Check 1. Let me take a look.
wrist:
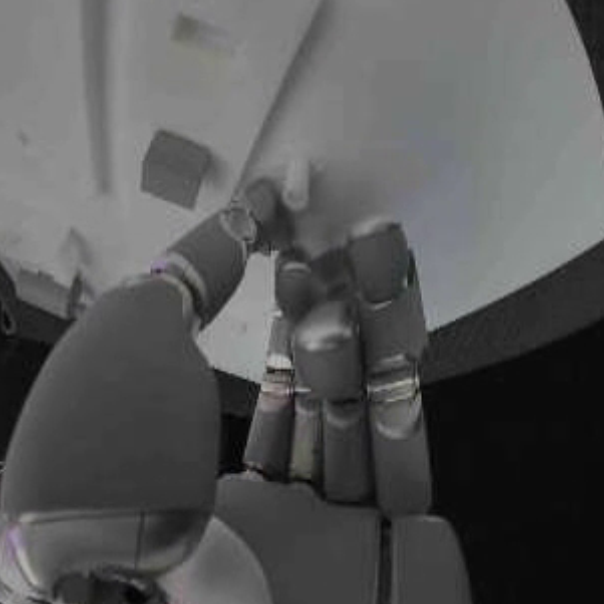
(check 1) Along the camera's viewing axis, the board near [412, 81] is 2.9 inches out.
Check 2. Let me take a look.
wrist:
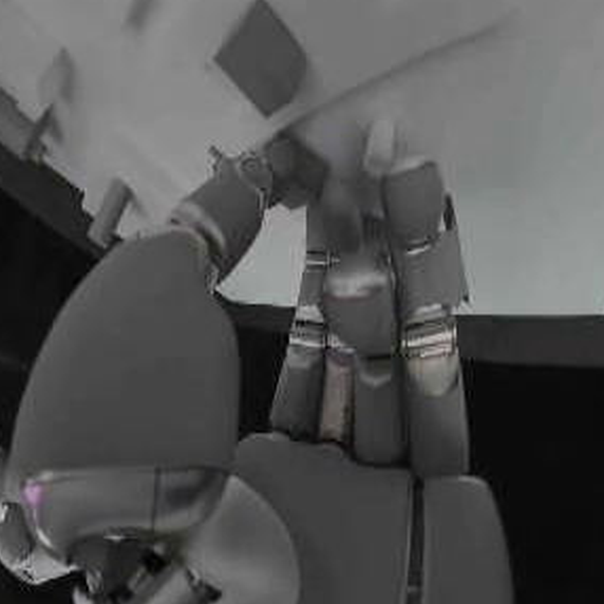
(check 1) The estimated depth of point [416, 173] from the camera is 4.0 inches.
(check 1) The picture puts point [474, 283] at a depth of 5.8 inches.
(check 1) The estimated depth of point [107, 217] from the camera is 5.0 inches.
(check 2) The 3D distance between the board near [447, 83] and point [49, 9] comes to 6.3 inches.
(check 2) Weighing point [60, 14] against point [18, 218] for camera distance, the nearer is point [60, 14].
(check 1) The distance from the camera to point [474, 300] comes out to 6.2 inches.
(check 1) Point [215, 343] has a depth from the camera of 9.1 inches.
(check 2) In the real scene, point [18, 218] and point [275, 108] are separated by 50.1 inches, point to point.
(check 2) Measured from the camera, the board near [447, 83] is 2.8 inches away.
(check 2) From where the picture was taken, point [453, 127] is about 3.3 inches away.
